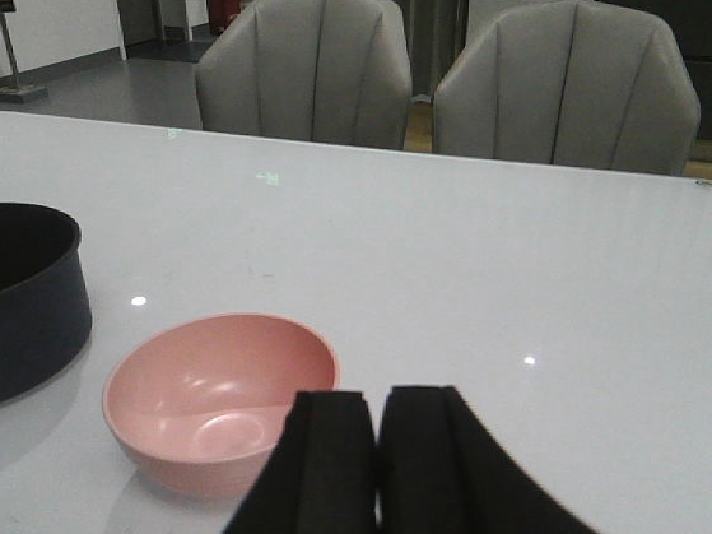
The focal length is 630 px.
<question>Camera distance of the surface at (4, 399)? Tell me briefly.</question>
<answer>0.429 metres.</answer>
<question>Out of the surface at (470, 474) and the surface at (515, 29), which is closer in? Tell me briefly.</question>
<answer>The surface at (470, 474), I think.</answer>
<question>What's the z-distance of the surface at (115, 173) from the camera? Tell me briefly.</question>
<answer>Depth: 0.815 metres.</answer>
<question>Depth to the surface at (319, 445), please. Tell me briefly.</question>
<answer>0.100 metres.</answer>
